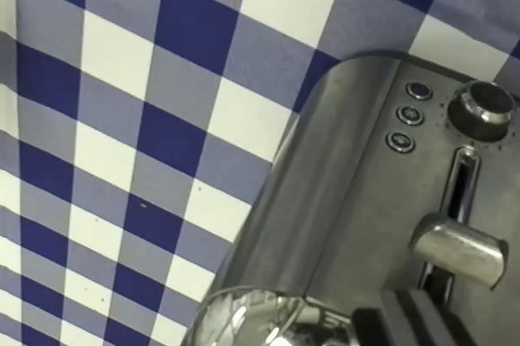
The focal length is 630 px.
<question>Which has less clearance from the photo's top edge, the round knob or the silver toaster?</question>
<answer>The round knob</answer>
<question>Where, left or right, would the silver toaster be in a top-bottom flipped copy of the picture?</question>
<answer>Right</answer>
<question>Placing a thin print of this photo face up on a lightbox and looking down, which side would the round knob appear on: right or left?</question>
<answer>Right</answer>
<question>If the silver toaster were nudged away from the picture's centre line, which way would it travel, right or left?</question>
<answer>Right</answer>
